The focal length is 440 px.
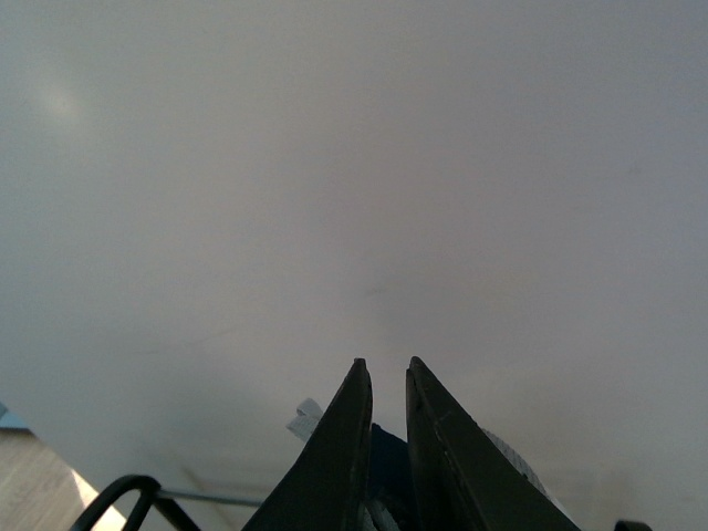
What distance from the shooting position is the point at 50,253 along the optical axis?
0.348m

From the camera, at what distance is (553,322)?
30.2cm

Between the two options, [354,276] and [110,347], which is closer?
[354,276]

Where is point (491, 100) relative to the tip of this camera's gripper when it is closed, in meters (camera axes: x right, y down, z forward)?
(0.062, -0.109, 0.122)

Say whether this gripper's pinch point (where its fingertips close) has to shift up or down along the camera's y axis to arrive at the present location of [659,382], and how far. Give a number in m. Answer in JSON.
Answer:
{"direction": "down", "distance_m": 0.059}

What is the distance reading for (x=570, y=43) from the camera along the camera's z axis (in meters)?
0.201

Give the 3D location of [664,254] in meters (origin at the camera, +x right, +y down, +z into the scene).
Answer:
(0.184, -0.009, 0.259)

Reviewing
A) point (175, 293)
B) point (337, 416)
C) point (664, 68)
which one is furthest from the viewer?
point (175, 293)

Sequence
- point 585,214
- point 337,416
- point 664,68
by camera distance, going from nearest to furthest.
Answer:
1. point 337,416
2. point 664,68
3. point 585,214

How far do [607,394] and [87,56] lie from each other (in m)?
0.414

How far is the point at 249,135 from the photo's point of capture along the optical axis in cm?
25.6

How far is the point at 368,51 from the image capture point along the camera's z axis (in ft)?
0.715

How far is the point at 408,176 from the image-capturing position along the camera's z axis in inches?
10.06

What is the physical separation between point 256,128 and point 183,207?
0.274 ft

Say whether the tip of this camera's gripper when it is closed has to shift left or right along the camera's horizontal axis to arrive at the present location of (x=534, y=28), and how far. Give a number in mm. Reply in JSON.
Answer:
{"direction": "right", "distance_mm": 75}

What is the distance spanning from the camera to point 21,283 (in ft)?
1.240

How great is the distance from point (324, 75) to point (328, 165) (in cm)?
5.0

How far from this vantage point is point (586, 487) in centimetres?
40.7

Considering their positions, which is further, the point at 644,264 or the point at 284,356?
the point at 284,356

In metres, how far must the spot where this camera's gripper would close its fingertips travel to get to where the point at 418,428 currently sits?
0.018

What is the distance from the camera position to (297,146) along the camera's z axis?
0.837 feet

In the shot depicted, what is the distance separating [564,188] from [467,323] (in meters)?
0.116

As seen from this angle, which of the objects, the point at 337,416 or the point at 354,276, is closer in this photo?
the point at 337,416

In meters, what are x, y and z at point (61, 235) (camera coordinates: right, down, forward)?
(-0.223, -0.027, 0.333)

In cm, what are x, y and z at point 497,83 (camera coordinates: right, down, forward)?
(7.1, -9.3, 21.7)

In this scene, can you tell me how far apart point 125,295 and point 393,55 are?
0.285 m

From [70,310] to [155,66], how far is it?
25.4cm
